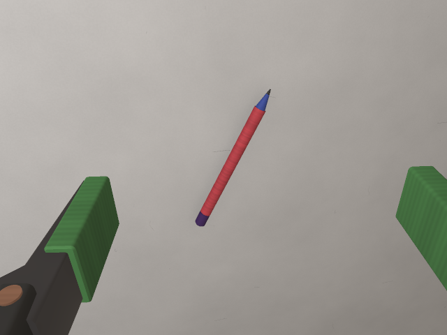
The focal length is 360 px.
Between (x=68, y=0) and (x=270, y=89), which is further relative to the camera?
(x=270, y=89)

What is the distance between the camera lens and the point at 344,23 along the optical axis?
0.196 metres

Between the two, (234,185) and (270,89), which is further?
(234,185)

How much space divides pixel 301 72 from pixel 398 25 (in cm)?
6.1

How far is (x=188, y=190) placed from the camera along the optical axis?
0.732 feet

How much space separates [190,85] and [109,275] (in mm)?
141

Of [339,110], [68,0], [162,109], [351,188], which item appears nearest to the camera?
[68,0]

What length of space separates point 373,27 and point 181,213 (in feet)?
0.515

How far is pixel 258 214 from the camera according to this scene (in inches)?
9.81

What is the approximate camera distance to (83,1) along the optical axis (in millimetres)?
156

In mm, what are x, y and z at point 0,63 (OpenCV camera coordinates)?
(-102, -48, 159)

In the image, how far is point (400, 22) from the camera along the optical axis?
0.671ft

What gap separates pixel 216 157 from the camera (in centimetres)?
21.6

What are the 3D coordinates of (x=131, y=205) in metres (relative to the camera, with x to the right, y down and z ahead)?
(-0.057, 0.023, 0.217)

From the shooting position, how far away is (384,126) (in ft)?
0.786

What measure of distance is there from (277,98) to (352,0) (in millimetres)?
63

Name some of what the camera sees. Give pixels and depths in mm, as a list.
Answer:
- pen [232, 160]: 213 mm

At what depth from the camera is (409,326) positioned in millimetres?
389
